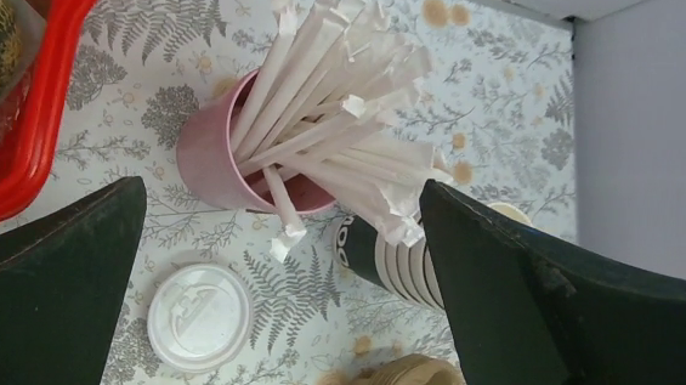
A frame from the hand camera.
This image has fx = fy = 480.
Turning the camera which way, left or right, would succeed in moving the cup toward the centre of the frame?

left

If horizontal pixel positions are counted from the image's right edge, is the cup's value larger or smaller than the gripper's?

larger

